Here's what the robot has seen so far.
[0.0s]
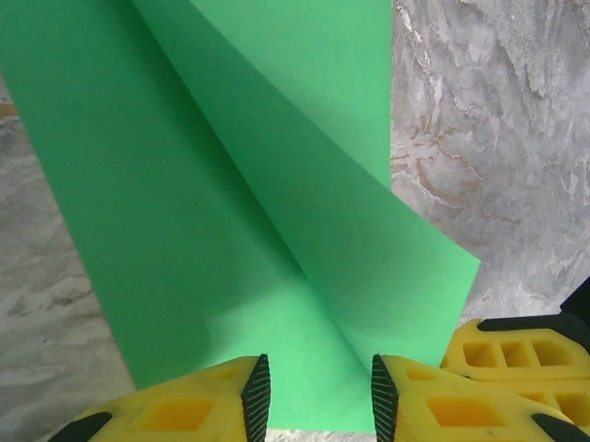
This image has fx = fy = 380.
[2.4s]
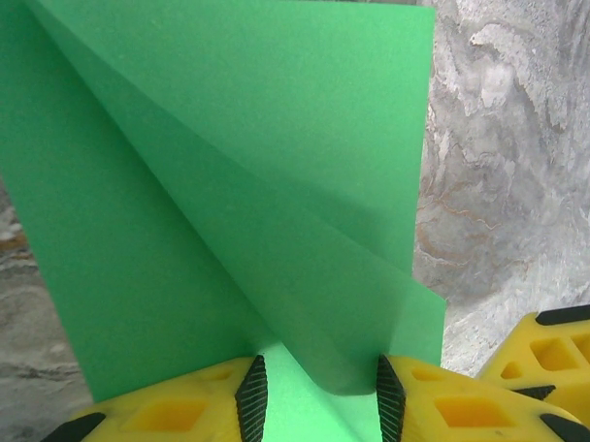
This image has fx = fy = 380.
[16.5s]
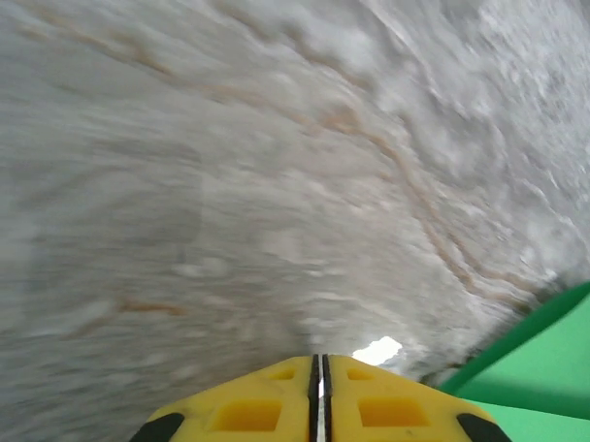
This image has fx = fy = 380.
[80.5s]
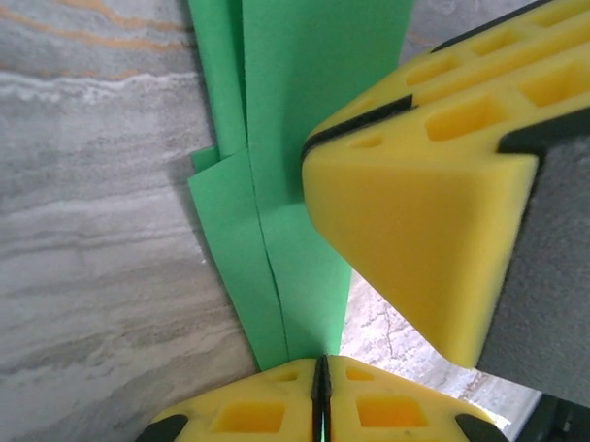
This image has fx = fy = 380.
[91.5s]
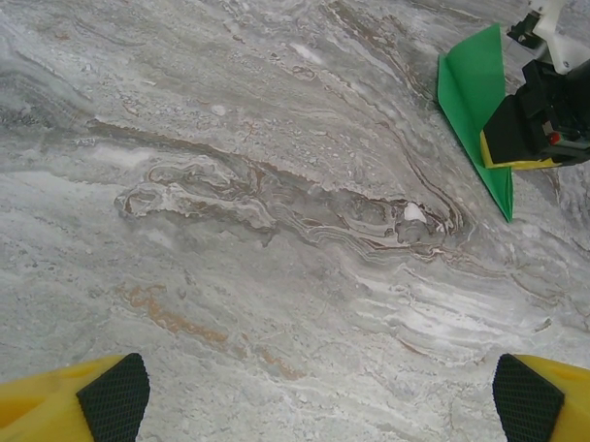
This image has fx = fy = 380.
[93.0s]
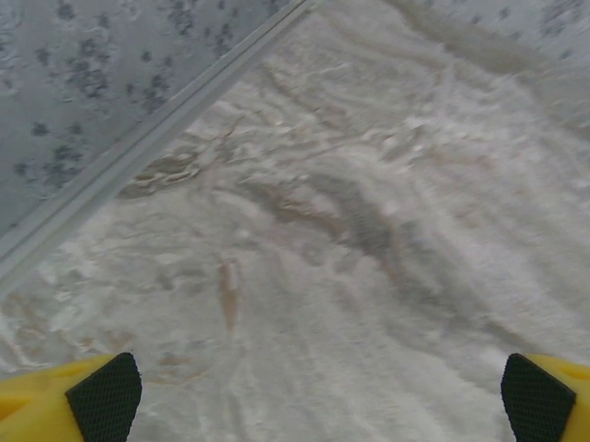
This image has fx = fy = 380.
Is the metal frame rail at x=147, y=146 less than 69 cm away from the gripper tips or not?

yes

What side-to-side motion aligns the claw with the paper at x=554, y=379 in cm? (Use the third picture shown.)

For the paper at x=554, y=379: 8.1 cm right.

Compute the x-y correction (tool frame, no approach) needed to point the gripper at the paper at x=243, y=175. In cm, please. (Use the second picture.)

The offset is 1.5 cm left and 5.0 cm up.

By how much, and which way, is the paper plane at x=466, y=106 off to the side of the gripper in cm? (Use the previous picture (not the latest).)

Something like 15.0 cm right.

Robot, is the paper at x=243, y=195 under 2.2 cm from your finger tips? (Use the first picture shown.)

no

